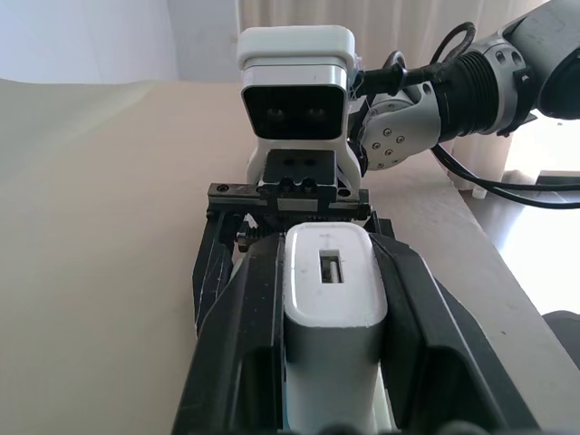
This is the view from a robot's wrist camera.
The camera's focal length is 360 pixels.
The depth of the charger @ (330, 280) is 7.8 centimetres.
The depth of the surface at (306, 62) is 13.5 centimetres.
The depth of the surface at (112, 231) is 23.8 centimetres.
